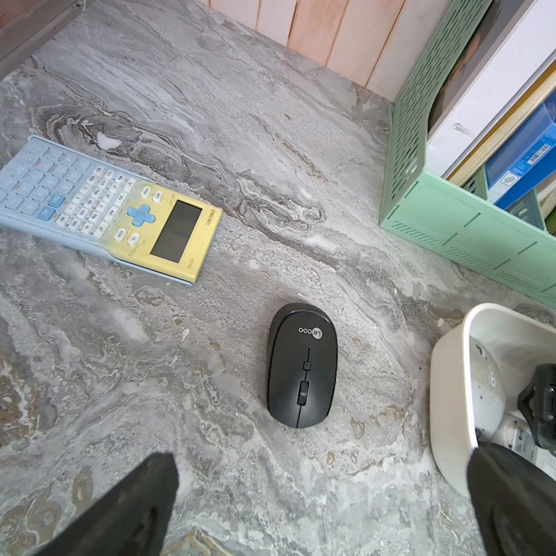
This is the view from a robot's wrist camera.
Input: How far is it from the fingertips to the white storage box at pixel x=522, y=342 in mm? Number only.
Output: 320
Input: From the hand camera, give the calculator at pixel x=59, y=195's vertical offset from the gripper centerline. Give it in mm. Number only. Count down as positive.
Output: -36
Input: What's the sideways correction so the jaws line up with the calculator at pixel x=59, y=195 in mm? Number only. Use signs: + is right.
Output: -205
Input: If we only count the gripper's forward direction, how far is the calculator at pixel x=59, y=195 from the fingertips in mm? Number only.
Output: 185
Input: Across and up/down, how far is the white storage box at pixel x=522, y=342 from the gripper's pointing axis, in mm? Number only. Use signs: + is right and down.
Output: (215, 114)
